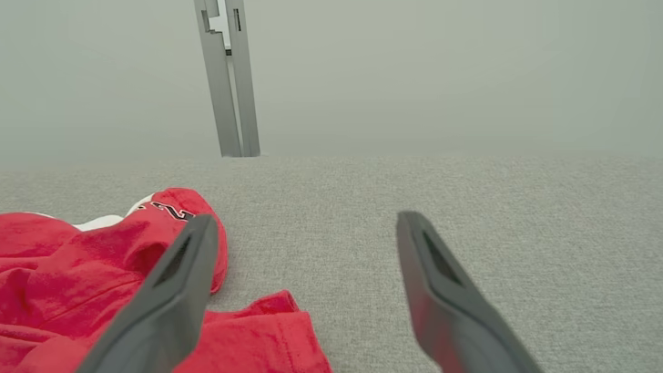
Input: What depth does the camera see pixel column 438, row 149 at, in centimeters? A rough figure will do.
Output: I'd estimate 81 centimeters.
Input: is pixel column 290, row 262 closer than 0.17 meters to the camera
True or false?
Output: false
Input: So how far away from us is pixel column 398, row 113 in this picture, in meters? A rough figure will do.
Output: Estimated at 0.80 meters.
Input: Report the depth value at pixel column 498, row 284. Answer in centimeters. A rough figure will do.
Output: Maybe 31 centimeters.
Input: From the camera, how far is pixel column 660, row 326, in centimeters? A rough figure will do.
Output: 28 centimeters or so.
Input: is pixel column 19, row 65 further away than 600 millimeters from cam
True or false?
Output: true
